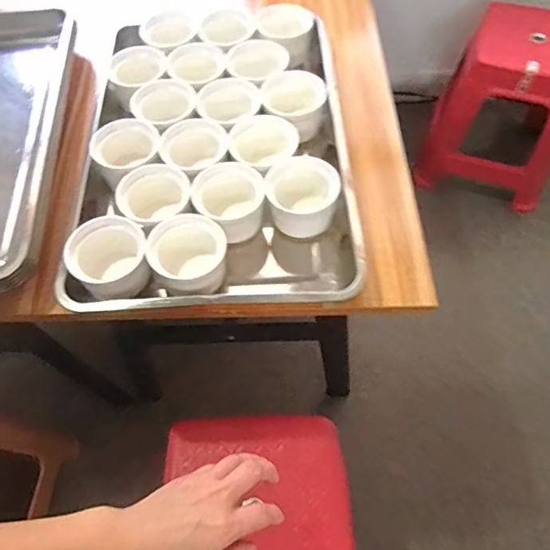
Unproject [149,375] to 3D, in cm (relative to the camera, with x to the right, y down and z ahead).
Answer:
(-33.3, 26.6, 129.2)

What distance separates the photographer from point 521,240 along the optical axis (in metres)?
1.509

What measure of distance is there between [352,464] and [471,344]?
1.642 feet

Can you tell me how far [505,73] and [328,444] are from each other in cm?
104.7

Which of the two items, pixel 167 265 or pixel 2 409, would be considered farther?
pixel 2 409

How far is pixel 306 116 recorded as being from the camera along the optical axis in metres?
0.731

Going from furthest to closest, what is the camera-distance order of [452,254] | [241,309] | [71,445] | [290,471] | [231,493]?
[452,254] → [71,445] → [290,471] → [241,309] → [231,493]

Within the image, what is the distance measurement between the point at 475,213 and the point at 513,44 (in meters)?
0.481

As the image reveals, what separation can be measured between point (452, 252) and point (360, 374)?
0.498 meters

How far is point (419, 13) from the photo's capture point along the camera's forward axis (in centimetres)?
166.0

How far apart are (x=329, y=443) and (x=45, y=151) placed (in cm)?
65.0

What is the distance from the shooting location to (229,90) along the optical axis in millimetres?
745

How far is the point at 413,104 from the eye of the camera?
6.015ft

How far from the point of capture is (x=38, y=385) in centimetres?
132.0

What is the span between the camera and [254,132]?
28.23 inches

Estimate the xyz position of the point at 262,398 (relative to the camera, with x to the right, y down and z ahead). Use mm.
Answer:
(-36, 330, 1337)

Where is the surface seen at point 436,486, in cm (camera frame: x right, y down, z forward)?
(36.5, 47.9, 115.7)

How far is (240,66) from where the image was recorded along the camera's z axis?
797 mm

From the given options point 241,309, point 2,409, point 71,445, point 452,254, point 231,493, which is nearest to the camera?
point 231,493

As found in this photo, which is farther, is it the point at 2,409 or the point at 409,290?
the point at 2,409

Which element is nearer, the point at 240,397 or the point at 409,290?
the point at 409,290

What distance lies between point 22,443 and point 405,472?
87.7 centimetres

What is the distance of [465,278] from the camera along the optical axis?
4.945ft
